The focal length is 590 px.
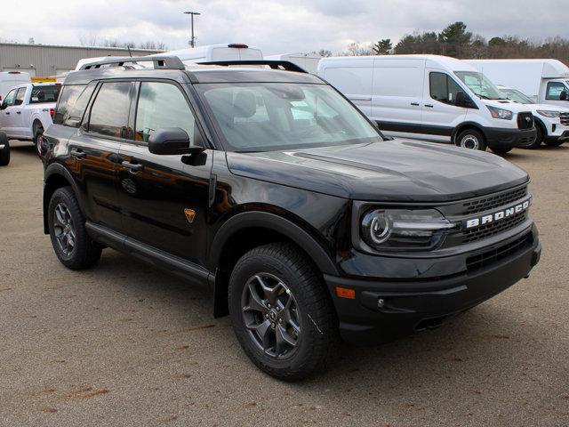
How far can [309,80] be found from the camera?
4.70m

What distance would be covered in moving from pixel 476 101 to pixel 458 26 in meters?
61.7

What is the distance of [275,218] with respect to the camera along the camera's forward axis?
3133 mm

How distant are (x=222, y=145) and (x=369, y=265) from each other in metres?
1.34

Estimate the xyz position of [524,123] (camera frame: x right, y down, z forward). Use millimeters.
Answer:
(5370, -2022, 13188)

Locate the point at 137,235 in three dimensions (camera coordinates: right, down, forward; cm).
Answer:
(-108, 16, 432)

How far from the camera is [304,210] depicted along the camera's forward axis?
3012 mm

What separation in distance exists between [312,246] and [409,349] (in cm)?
124

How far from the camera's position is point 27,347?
3.82 meters

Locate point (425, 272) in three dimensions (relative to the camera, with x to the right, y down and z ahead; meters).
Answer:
(0.67, 0.28, 2.81)

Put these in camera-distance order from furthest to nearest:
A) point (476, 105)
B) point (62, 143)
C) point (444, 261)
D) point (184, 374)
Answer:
point (476, 105) > point (62, 143) > point (184, 374) > point (444, 261)

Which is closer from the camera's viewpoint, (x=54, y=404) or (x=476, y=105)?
(x=54, y=404)

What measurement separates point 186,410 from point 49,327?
5.17 ft

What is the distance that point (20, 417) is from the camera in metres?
3.01

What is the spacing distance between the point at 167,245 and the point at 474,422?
2217mm

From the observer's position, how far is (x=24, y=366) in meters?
3.56

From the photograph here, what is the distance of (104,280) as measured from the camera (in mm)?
5133

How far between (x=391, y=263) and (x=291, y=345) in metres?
0.83

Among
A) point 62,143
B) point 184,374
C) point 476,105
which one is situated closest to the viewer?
point 184,374

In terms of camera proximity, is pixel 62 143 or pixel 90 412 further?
pixel 62 143

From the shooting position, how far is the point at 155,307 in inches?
178

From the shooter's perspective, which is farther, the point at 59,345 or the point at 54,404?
the point at 59,345

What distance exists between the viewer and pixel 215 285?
362cm
